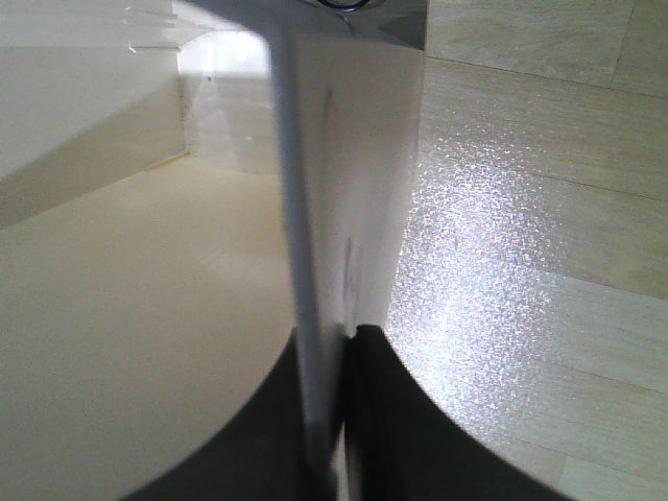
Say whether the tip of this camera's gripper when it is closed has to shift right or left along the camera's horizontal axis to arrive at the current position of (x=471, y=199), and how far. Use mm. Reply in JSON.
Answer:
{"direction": "right", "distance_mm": 188}

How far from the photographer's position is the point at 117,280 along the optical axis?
295 mm

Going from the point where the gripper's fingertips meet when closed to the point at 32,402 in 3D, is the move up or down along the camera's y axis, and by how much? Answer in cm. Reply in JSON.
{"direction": "down", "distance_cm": 5.0}

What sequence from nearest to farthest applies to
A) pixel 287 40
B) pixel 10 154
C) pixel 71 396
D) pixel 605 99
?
1. pixel 287 40
2. pixel 71 396
3. pixel 10 154
4. pixel 605 99

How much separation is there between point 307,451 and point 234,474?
10mm

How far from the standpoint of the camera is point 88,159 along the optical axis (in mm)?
444

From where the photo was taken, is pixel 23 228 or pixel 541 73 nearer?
pixel 23 228

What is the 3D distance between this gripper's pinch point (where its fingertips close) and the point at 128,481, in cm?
14.5

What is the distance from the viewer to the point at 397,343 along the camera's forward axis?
76.0 cm

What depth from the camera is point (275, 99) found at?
0.224 ft

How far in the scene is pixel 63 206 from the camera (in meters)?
0.428

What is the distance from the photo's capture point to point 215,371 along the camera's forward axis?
0.279 meters

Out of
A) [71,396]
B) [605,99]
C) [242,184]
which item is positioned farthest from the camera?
[605,99]

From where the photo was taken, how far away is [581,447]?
0.719 metres

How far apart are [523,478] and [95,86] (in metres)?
0.450

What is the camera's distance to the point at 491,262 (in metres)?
0.718

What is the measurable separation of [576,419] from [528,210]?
296 millimetres

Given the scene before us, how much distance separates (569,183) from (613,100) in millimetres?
115

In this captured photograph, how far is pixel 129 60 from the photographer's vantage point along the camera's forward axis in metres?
0.456

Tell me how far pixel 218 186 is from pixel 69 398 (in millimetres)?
272

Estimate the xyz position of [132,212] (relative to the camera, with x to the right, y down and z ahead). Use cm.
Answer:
(-16.1, -1.7, 41.1)

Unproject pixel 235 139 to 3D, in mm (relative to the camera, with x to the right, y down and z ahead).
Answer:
(-102, -96, 526)

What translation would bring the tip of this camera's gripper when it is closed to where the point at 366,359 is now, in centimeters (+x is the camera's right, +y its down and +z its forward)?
(0.6, -0.7, -2.4)

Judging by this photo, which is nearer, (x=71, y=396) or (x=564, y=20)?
(x=71, y=396)

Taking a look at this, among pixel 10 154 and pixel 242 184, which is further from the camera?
pixel 242 184

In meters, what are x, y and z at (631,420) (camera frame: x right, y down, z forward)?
(0.399, 0.251, 0.701)

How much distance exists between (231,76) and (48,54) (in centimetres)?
17.2
